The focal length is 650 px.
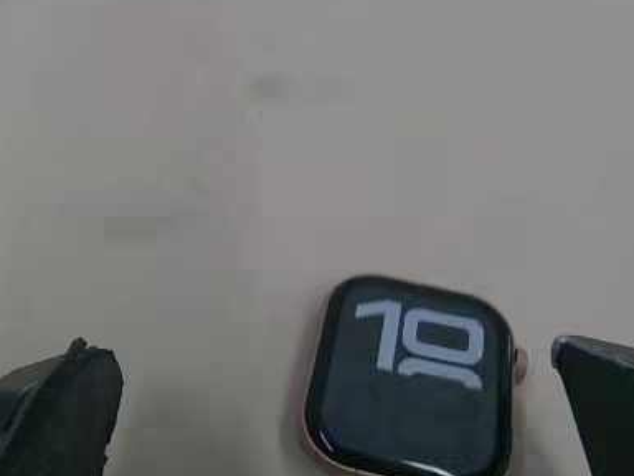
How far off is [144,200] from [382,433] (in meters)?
0.070

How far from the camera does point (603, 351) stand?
0.088 meters

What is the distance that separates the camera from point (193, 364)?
0.111 meters

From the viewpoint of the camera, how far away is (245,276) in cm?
12.4

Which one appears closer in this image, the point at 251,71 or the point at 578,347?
the point at 578,347

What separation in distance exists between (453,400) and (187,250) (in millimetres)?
58

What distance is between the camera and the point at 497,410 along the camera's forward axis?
4.15 inches

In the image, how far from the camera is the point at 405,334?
0.113m

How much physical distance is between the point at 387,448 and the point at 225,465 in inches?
1.03

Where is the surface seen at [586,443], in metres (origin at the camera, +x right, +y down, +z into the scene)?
(0.037, 0.028, 0.090)

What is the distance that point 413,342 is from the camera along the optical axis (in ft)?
0.367

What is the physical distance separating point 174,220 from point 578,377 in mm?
81

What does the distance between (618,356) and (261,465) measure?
0.181 ft

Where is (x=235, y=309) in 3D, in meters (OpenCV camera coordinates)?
(-0.015, 0.013, 0.119)

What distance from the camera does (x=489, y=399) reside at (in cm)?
10.6

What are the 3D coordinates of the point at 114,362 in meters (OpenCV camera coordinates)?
(-0.031, 0.019, 0.095)

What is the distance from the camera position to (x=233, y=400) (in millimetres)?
109

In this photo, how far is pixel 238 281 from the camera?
4.84 inches
